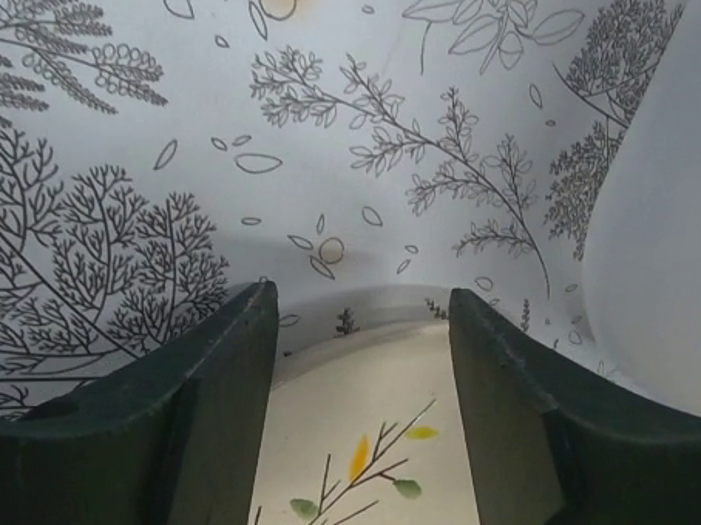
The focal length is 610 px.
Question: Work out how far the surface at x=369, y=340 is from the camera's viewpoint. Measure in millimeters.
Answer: 173 mm

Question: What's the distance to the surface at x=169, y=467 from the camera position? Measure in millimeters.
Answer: 74 mm

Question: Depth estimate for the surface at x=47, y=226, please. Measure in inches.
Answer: 4.8 in

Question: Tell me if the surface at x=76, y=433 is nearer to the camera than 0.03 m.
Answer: nope

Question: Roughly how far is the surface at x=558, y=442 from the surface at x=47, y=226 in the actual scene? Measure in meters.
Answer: 0.103 m

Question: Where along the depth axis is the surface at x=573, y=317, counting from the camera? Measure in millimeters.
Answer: 223 mm

